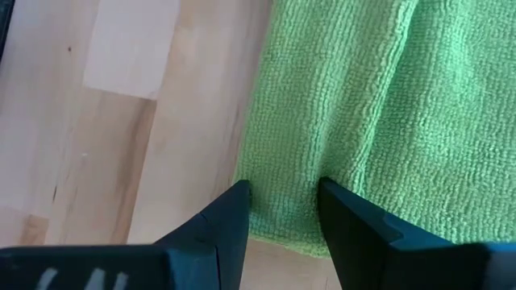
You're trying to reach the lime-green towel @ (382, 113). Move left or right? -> right
